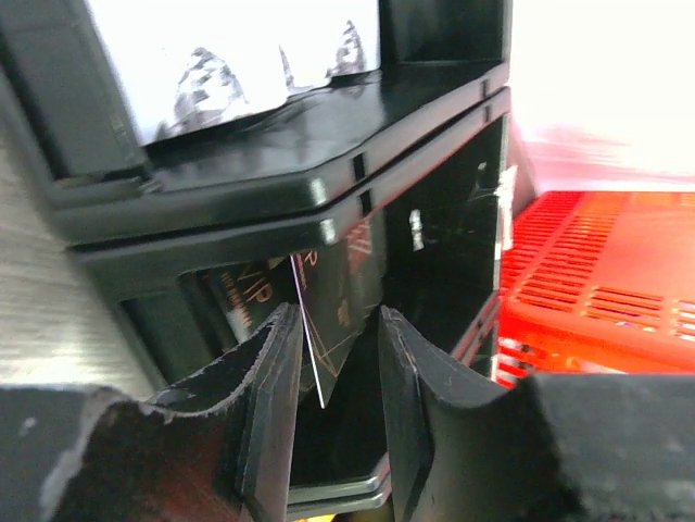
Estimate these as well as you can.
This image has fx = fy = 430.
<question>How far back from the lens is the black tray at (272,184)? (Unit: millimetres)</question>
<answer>98 mm</answer>
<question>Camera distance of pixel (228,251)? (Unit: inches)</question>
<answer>4.1 in</answer>
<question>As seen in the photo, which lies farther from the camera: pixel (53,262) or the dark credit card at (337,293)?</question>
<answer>The dark credit card at (337,293)</answer>
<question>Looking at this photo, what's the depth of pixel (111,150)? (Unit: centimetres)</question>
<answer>9.4 cm</answer>
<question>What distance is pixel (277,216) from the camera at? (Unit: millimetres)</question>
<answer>103 mm</answer>
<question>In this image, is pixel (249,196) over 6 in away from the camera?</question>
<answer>No</answer>
